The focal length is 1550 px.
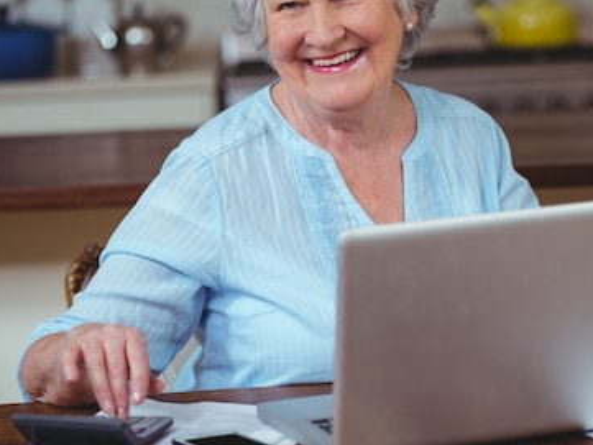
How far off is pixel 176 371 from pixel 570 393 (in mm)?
717

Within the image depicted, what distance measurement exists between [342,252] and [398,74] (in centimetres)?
298

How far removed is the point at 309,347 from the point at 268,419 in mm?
300

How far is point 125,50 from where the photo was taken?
451cm

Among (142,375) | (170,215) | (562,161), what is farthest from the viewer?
(562,161)

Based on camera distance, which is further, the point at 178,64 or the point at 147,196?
the point at 178,64

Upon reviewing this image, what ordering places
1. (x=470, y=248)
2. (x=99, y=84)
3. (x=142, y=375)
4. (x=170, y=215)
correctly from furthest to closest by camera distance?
(x=99, y=84) > (x=170, y=215) > (x=142, y=375) > (x=470, y=248)

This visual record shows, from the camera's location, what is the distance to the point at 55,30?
4.63 m

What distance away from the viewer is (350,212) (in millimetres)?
1982

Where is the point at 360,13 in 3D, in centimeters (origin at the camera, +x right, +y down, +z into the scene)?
(8, -26, 195)

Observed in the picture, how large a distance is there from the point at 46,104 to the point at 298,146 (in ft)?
8.33

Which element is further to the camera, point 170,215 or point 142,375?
point 170,215

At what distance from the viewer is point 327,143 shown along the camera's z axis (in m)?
2.04

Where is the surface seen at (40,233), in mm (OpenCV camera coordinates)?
(-464, 21, 2841)

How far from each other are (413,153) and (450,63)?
242cm

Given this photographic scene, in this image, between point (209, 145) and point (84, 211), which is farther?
point (84, 211)

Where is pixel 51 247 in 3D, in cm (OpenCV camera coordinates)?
(-44, 4, 284)

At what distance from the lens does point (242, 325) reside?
195 cm

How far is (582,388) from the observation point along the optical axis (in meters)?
1.49

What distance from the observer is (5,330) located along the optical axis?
2.84 meters

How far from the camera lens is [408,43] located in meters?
2.13

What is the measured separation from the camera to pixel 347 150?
6.72 feet

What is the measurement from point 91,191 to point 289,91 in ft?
2.24
